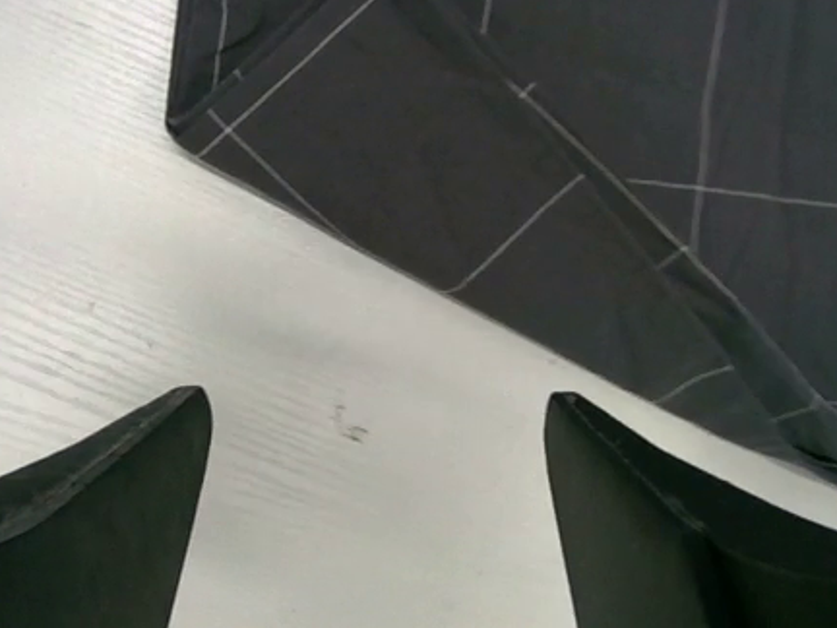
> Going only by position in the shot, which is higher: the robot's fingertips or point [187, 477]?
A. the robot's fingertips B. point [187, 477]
A. the robot's fingertips
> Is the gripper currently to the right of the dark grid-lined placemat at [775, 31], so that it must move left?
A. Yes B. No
B. No
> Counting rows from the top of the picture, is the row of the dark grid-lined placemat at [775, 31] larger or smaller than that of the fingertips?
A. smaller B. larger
A. smaller
